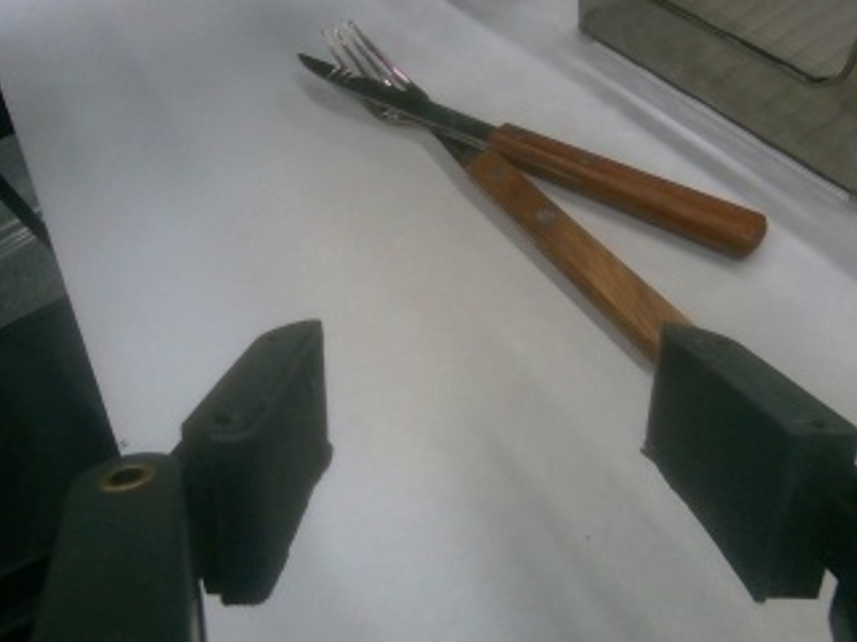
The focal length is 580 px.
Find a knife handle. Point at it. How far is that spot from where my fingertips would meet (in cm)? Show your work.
Where the fingertips would meet: at (481, 355), depth ≈ 11.2 cm
Knife handle: at (719, 223), depth ≈ 18.2 cm
Ahead = object depth - fingertip depth = 18.2 - 11.2 = 7.0 cm
Right of the fingertips ≈ 8.0 cm
Down from the fingertips ≈ -3.7 cm
Total distance = √(ahead² + right² + down²) = √(7.0² + 8.0² + (-3.7)²) = 11.3 cm
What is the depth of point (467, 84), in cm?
25.0
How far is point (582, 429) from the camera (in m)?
0.17
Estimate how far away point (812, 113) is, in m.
0.18
